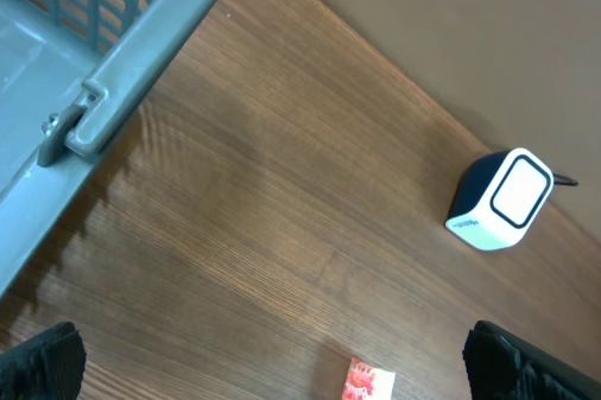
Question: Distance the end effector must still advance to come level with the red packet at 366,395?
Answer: 21.0cm

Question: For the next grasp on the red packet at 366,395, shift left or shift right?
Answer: Right

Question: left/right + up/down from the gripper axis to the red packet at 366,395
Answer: Right: 9.6cm, down: 29.1cm

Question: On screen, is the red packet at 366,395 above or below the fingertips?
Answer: Below

